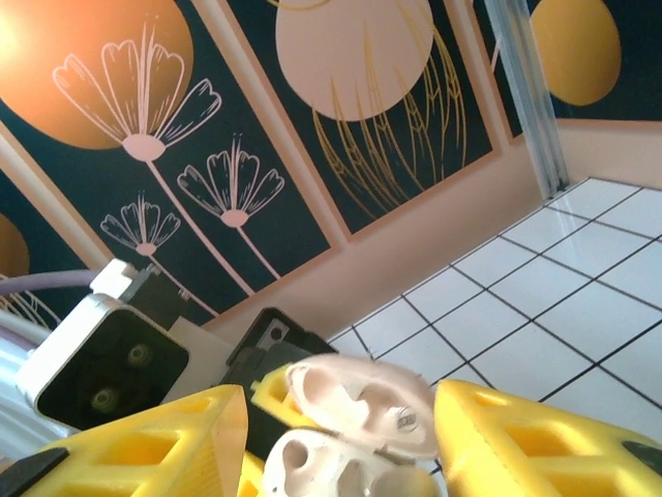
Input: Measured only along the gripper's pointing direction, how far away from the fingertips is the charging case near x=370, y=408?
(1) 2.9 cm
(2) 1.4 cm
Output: 2
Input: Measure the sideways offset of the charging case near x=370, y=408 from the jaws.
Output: 0.9 cm right
